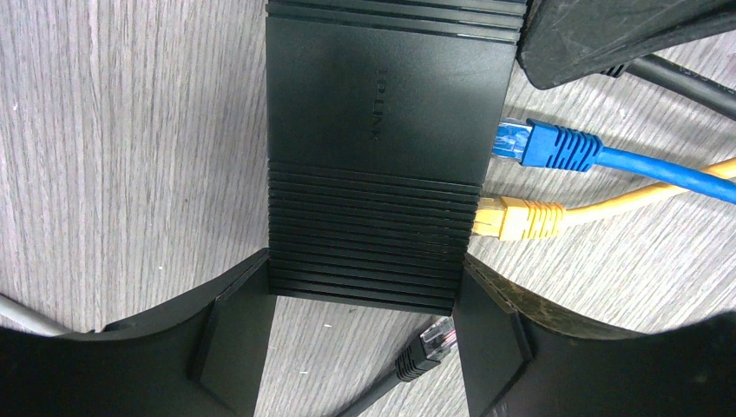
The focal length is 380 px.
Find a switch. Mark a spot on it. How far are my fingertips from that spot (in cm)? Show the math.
Where the fingertips would meet: pixel (359, 255), depth ≈ 14.9 cm
Switch: pixel (383, 130), depth ≈ 10.5 cm
Forward = object depth - fingertip depth = 10.5 - 14.9 = -4.4 cm
Right of the fingertips ≈ 0.7 cm
Down from the fingertips ≈ -4.0 cm
Distance = sqrt(forward^2 + right^2 + down^2) = sqrt((-4.4)^2 + 0.7^2 + (-4.0)^2) = 6.0 cm
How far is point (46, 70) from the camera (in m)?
0.128
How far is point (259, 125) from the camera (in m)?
0.134
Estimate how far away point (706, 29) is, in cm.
7.5
